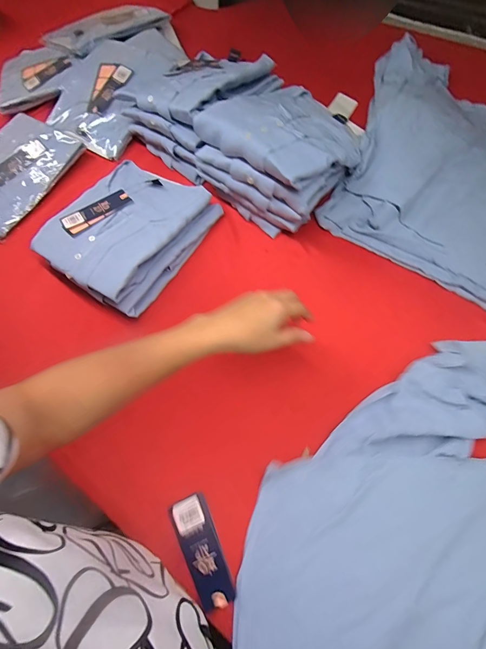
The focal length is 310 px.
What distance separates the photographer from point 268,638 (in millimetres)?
345

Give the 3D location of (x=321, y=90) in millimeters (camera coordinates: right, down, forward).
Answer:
(275, -817, 1096)

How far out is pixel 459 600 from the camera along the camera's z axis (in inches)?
13.42

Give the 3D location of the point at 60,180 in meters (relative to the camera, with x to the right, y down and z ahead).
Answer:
(-0.372, -0.295, 0.642)

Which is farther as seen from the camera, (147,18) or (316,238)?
(147,18)

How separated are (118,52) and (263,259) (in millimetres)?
621

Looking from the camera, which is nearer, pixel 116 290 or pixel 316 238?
pixel 116 290

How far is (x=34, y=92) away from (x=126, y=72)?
23.2cm

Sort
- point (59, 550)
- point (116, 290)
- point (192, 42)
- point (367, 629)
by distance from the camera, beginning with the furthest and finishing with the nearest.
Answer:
1. point (192, 42)
2. point (116, 290)
3. point (367, 629)
4. point (59, 550)

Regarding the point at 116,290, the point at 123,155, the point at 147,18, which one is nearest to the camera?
the point at 116,290

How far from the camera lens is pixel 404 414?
40.5 cm

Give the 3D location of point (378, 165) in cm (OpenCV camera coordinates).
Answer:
(23.7, -27.7, 54.9)

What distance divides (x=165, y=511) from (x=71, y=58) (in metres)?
0.986

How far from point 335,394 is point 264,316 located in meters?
0.192

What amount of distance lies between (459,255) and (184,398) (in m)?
0.480

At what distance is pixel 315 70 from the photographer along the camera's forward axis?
42.57 inches

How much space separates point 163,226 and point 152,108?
9.37 inches

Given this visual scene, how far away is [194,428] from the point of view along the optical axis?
1.481 ft

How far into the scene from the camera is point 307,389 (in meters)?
0.471

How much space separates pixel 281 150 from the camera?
1.478 feet

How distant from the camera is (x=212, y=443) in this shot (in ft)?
1.472

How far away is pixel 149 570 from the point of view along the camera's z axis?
301 mm

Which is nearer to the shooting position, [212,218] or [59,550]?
[59,550]
